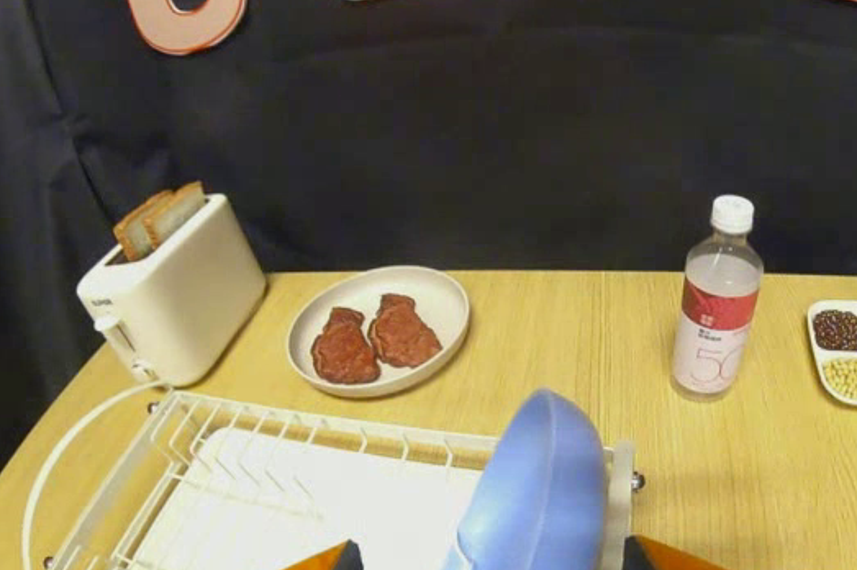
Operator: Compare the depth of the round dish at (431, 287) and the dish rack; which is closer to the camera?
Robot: The dish rack
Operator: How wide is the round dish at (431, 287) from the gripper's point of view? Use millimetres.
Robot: Approximately 194 mm
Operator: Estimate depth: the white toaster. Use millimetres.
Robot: Approximately 470 mm
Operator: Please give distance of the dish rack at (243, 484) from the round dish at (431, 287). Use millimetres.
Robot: Approximately 309 mm
